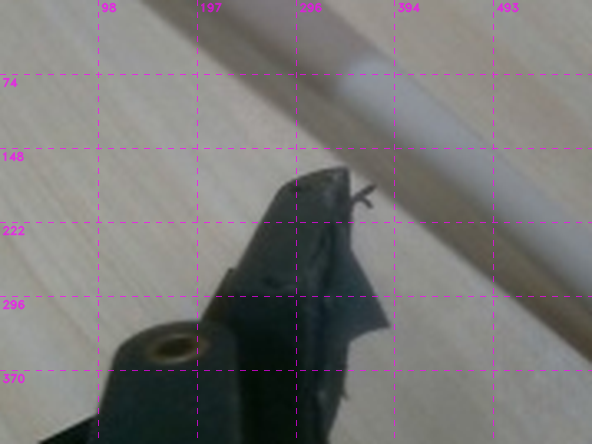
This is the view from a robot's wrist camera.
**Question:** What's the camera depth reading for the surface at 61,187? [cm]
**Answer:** About 17.6cm.

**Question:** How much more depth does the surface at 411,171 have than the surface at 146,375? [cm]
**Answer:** About 10.5cm.

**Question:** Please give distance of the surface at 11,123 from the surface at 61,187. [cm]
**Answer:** About 2.0cm.

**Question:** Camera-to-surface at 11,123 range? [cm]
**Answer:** About 18.1cm.

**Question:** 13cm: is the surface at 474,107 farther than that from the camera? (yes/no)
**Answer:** Yes.

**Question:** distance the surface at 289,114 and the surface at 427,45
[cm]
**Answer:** About 4.1cm.

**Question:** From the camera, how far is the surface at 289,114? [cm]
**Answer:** About 17.8cm.

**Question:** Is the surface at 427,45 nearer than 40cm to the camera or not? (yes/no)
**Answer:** Yes.

